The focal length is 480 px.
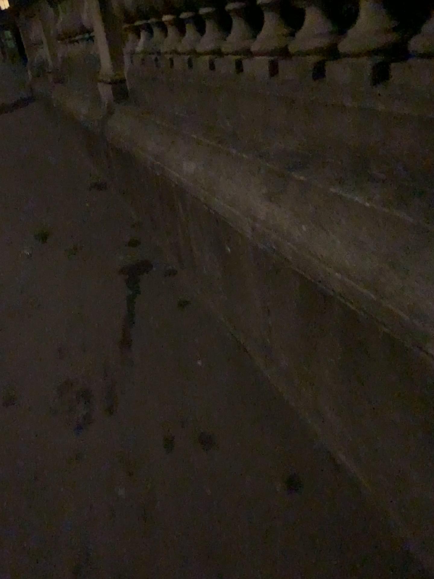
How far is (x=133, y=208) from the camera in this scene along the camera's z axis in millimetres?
2982

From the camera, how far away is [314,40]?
1427 millimetres

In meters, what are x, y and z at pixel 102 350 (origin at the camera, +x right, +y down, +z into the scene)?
(-0.49, 0.29, 2.04)

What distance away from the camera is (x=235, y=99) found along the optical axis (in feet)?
5.90

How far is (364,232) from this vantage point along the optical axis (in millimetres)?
1074

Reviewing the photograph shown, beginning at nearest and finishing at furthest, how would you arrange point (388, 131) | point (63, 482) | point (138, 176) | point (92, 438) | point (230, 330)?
point (388, 131), point (63, 482), point (92, 438), point (230, 330), point (138, 176)

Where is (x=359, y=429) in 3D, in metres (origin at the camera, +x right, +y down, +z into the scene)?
(0.37, 0.38, 1.24)

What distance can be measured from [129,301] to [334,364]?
4.44 feet

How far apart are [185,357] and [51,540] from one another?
80cm

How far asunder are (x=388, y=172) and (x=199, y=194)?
2.86 ft

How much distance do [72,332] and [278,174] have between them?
1265mm

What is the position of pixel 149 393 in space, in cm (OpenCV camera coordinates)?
(-25, 41, 178)

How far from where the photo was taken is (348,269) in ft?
3.53

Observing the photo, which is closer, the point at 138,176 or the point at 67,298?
the point at 67,298

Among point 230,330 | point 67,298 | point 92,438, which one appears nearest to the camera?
point 92,438

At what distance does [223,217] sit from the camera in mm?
1653

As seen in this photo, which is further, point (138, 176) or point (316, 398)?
point (138, 176)

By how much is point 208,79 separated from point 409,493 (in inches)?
66.7

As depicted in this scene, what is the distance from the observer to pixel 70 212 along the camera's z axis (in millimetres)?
3459

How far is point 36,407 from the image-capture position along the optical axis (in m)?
1.80

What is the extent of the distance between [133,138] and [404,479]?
2.20 metres

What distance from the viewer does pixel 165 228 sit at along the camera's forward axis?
249 cm

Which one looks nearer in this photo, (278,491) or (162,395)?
(278,491)
